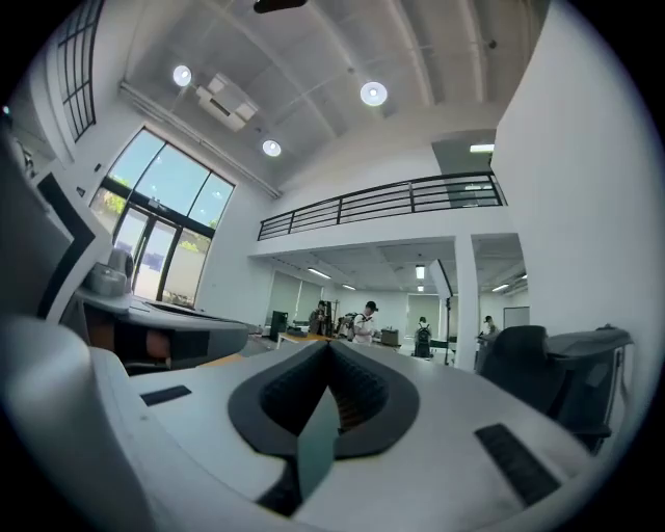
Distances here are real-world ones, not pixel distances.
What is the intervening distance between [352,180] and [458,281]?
112.98 inches

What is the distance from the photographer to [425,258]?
3.13 meters

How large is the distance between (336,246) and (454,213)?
195.7 centimetres

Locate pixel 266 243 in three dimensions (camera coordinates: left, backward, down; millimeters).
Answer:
(1654, -4024, -549)

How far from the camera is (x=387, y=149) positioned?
2958 millimetres

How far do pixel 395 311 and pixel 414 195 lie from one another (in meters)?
4.79

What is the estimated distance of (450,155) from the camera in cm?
260.4

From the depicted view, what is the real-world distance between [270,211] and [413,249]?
4268 millimetres

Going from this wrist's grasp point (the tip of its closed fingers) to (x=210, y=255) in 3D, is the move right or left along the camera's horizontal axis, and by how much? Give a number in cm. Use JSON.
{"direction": "left", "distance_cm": 303.9}

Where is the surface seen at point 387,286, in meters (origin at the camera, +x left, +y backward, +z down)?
(-2.270, -5.870, 0.857)

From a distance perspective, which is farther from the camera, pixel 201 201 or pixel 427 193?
pixel 201 201

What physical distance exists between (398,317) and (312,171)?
5956 mm

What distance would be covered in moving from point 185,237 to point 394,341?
773.8 centimetres

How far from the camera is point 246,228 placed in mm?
4342

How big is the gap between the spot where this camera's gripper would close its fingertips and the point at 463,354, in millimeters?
2247

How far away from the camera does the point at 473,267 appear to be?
1.54 metres

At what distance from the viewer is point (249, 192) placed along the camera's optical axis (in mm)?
4372

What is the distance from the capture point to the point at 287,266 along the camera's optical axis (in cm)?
566.3

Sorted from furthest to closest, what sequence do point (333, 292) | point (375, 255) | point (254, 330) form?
point (333, 292) → point (375, 255) → point (254, 330)

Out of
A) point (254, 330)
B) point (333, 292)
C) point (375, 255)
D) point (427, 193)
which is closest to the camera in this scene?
point (254, 330)

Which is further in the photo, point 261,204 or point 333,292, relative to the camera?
point 333,292

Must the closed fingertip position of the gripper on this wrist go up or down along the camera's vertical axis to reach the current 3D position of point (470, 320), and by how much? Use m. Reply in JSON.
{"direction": "down", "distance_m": 0.607}

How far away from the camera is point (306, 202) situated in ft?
12.89

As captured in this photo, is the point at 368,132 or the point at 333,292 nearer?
the point at 368,132

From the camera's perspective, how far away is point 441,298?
1.37 m

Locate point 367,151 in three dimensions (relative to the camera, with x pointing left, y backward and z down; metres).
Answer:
(-0.921, -3.220, -2.689)

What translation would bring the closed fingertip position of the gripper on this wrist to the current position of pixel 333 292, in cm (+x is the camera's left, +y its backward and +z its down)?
(-20.4, -681.4, 120.6)
